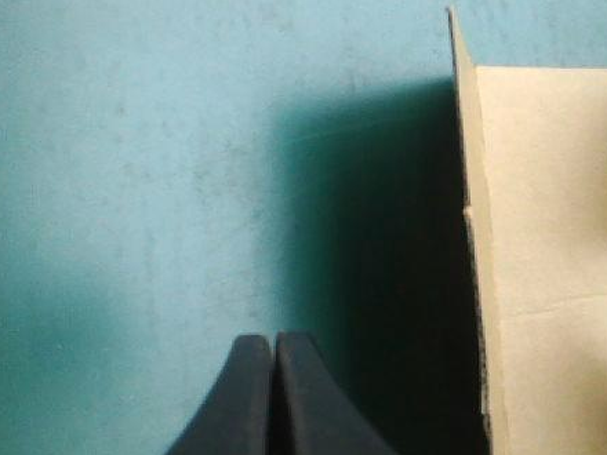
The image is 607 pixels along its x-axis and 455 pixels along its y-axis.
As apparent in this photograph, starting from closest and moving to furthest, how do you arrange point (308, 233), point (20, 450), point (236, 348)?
point (236, 348) < point (20, 450) < point (308, 233)

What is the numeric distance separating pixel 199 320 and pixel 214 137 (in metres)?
0.07

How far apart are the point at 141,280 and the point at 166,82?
7.4 centimetres

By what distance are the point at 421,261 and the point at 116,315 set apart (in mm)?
126

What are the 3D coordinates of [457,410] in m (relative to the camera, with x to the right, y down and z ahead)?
(0.063, 0.075, 0.288)

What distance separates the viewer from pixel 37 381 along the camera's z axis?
0.23m

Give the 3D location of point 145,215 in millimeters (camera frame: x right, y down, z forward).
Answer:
(-57, -4, 242)

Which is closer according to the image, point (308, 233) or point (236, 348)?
point (236, 348)

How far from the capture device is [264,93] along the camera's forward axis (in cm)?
26.4

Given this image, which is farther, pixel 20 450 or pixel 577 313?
pixel 577 313

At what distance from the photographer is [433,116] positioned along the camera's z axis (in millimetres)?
294

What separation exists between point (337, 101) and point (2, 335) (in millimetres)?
152

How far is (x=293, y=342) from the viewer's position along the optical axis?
113mm

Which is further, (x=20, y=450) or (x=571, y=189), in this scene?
(x=571, y=189)

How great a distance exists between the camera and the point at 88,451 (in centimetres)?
23.0

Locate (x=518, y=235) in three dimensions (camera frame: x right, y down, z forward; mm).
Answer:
(86, 3, 279)

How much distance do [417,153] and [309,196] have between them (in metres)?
0.05

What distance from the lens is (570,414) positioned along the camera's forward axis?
0.30m

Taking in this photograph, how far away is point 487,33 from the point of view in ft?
1.01

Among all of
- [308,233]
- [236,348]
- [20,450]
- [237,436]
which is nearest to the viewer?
[237,436]

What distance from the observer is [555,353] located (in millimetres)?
297

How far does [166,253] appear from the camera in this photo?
0.802 ft

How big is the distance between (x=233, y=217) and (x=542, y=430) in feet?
0.52
